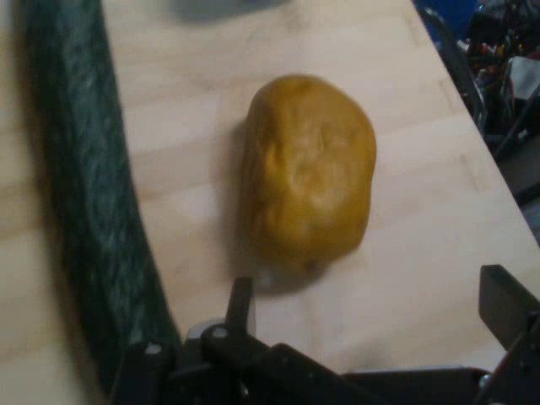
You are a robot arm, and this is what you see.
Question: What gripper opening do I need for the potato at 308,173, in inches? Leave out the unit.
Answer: 2.3

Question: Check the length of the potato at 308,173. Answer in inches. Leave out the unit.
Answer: 3.8

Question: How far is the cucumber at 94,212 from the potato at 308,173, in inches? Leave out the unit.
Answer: 3.5

